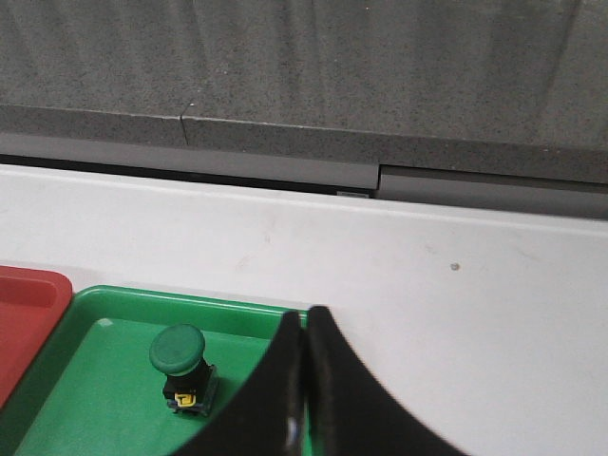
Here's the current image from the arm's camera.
### Looking at this photo, what's the depth of the spot at (203, 66)? Measure in meters. Digits only.
0.613

### Camera-to-spot at (427, 407) range? Measure in meters. Digits only.
0.374

### What distance separates the spot at (413, 265) from the camera? Measure in meters. Digits only.
0.480

### Which one's nearer, the spot at (404, 410) or the spot at (109, 143)?
spot at (404, 410)

### By how much does the camera's distance to the spot at (498, 85) exceed its distance to the spot at (535, 310)? Measure in meters. Digits only.
0.114

### Quick check: how far is the spot at (498, 85) from the spot at (404, 410)? Measure in meters. Digits only.
0.556

